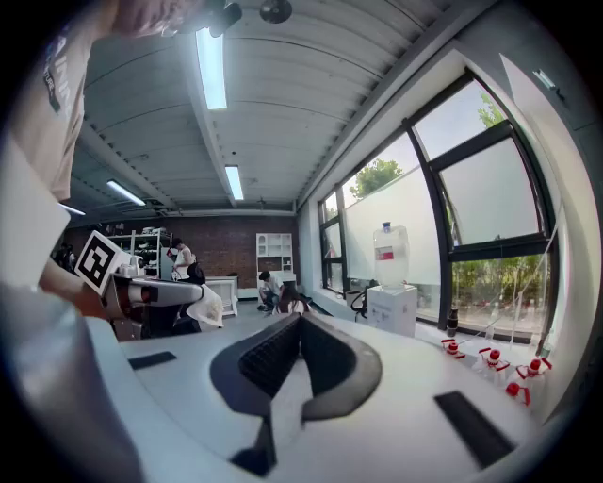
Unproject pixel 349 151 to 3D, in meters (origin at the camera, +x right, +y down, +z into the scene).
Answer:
(0.653, -1.337, 1.822)

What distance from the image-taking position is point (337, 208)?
2725mm

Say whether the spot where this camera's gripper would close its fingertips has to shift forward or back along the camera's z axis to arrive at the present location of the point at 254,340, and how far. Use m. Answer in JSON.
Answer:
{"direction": "back", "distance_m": 0.041}

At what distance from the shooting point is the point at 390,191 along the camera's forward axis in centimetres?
159.7

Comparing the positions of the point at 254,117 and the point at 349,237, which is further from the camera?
the point at 349,237

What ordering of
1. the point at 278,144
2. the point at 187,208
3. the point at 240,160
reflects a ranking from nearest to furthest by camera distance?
the point at 278,144 < the point at 240,160 < the point at 187,208

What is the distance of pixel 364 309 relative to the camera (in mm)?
1572

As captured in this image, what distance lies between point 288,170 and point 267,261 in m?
2.507

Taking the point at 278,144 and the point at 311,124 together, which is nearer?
the point at 311,124

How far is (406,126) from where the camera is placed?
3.678 ft

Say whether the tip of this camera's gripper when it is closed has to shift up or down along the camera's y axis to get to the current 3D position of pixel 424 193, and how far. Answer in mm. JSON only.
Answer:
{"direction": "up", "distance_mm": 555}

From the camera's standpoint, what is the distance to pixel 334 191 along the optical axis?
115.93 inches

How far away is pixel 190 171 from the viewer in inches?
86.16

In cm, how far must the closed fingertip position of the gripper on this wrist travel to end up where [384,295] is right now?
107.1

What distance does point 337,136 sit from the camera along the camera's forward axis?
1845 millimetres

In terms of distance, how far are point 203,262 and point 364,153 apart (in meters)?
4.575

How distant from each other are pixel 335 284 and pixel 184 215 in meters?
4.478

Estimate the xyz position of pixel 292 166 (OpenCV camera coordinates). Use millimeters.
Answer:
(-233, -1488, 2572)

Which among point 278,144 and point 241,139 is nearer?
point 241,139

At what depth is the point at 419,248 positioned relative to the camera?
4.156ft

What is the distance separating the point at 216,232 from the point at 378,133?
4.326 metres

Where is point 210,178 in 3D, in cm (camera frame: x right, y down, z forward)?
(-201.2, -137.0, 257.1)

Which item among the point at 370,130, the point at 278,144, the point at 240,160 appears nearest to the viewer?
the point at 370,130

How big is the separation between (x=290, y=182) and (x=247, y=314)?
3133 mm

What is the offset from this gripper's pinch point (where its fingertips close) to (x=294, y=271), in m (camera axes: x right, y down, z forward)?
(-0.291, 0.795, 4.046)

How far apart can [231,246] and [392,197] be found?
3.972 meters

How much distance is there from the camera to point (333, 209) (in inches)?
122.88
